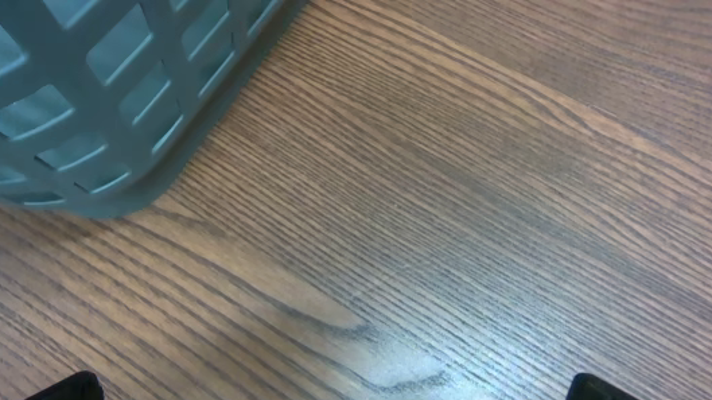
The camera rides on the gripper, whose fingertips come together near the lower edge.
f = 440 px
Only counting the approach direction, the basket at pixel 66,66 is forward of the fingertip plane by 4 cm.
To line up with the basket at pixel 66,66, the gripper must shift left.
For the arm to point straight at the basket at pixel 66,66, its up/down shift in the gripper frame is 6 cm up.
